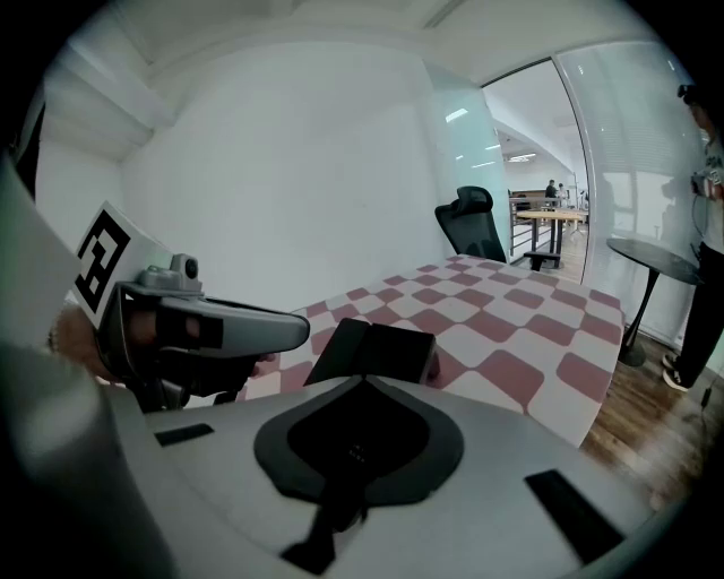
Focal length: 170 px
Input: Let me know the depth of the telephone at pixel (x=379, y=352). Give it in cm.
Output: 16.6 cm or so.
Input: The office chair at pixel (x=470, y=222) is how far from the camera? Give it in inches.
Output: About 37.7 in.
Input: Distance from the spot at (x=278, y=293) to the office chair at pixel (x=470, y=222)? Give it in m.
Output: It comes to 1.301 m.
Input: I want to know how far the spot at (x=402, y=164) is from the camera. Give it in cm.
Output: 103.4 cm or so.
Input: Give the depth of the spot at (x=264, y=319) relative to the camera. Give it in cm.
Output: Its depth is about 10.0 cm.
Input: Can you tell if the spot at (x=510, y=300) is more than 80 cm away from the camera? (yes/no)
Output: no
